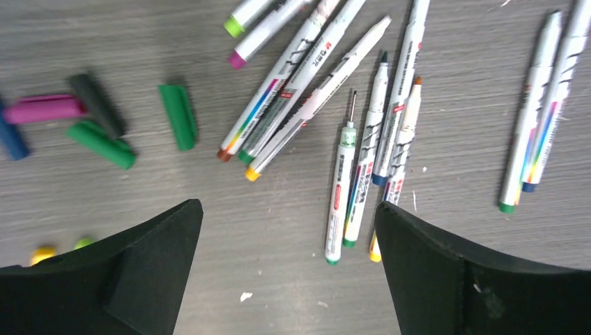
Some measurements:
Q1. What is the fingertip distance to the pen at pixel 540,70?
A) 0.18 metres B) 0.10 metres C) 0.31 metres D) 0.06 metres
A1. A)

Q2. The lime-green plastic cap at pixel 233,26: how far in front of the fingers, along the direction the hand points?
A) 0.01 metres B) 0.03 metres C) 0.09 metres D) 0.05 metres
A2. C)

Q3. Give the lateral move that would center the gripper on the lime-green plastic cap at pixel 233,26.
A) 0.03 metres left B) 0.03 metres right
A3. A)

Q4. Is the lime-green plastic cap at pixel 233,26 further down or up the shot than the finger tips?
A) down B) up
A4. B)

